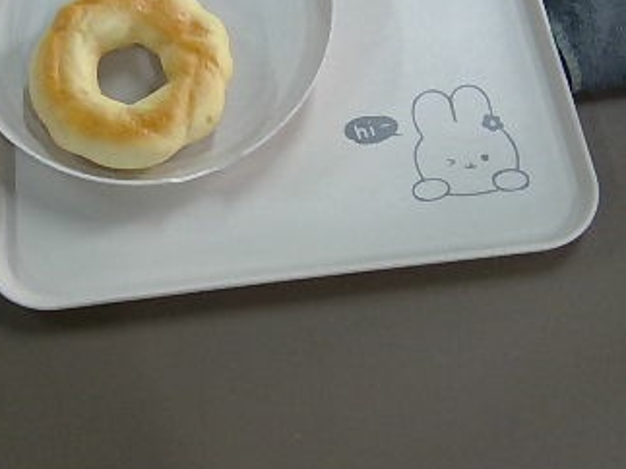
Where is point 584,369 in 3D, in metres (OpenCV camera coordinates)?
(0.126, 0.063, 0.440)

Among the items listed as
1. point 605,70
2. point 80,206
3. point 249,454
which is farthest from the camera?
point 605,70

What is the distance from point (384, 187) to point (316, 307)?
0.236ft

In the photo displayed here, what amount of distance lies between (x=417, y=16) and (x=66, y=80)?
19.6cm

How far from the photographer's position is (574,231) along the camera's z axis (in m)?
0.451

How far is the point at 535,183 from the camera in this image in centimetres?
46.7

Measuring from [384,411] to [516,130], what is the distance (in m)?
0.162

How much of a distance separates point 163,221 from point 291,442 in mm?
124

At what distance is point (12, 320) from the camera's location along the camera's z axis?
42.7cm

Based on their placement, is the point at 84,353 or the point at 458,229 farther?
the point at 458,229

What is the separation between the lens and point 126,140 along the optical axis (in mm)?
429

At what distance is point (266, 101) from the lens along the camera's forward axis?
466 millimetres

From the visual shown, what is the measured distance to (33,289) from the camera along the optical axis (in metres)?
0.430

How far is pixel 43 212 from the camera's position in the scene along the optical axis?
0.444 meters

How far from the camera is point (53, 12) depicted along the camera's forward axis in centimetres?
47.4

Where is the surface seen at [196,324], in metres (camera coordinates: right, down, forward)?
(-0.056, 0.044, 0.433)

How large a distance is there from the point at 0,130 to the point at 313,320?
0.589 feet

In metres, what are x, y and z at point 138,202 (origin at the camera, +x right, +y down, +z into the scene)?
(-0.089, -0.016, 0.449)

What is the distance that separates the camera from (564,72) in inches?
19.06

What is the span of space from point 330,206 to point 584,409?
15.1 cm

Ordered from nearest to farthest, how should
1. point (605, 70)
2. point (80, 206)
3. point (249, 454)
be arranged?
point (249, 454)
point (80, 206)
point (605, 70)

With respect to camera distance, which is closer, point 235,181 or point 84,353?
point 84,353

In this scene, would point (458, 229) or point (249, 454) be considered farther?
point (458, 229)
